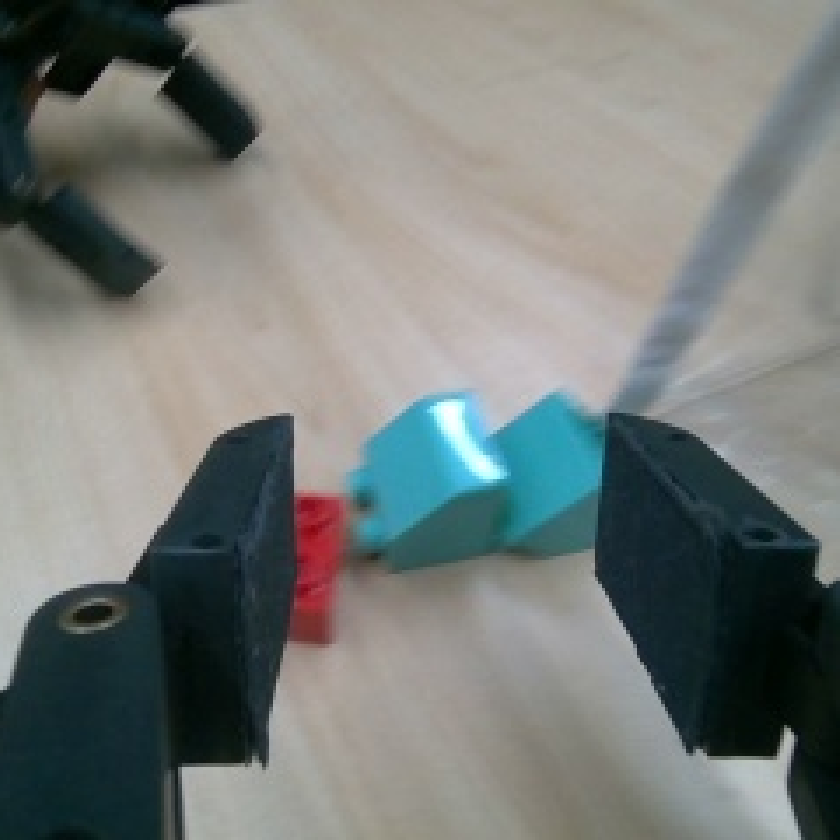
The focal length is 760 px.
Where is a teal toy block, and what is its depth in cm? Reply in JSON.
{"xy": [428, 484], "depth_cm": 18.4}
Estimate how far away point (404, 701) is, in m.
0.177
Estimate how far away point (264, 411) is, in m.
0.234
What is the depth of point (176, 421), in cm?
23.1
